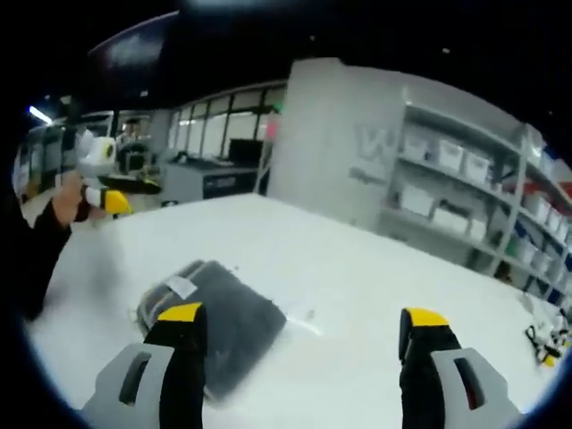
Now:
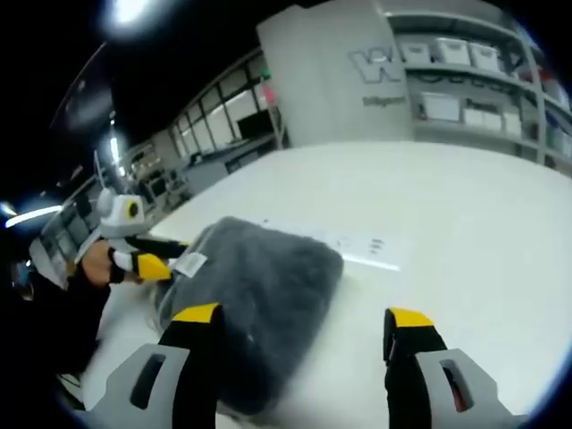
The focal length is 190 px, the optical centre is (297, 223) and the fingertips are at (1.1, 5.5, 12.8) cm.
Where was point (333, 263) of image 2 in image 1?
[279, 320]
